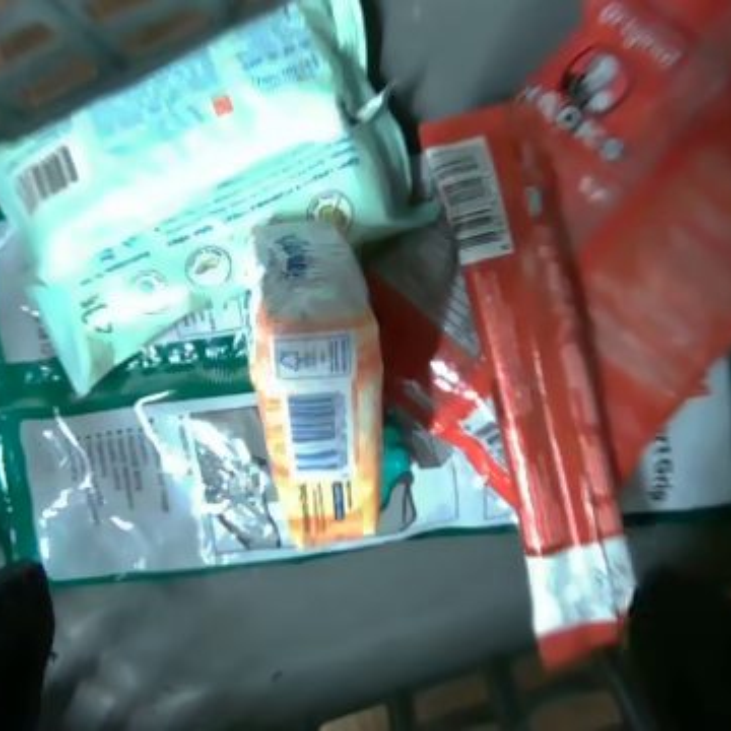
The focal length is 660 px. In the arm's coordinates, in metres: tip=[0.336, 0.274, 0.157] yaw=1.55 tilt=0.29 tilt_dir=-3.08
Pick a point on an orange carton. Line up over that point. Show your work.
Orange carton: pixel (319, 386)
Spot straight below the gripper: (339, 462)
Offset right in the image ≈ -0.004 m
Offset up in the image ≈ 0.020 m
Image right, in the arm's axes = (cos(yaw), sin(yaw)) = (cos(1.55), sin(1.55)) = (0.021, 1.000)
Image up, in the arm's axes = (-sin(yaw), cos(yaw)) = (-1.000, 0.021)
Move = offset right · image right + offset up · image up = -0.004 · (0.021, 1.000) + 0.020 · (-1.000, 0.021) = (-0.020, -0.004) m
New position = tip + move = (0.336, 0.274) + (-0.020, -0.004) = (0.316, 0.270) m
Distance to move = √((-0.020)² + (-0.004)²) = 0.02040 m
Lined up before the move (within 0.02 m)? 0.02040 ≥ 0.02, so no
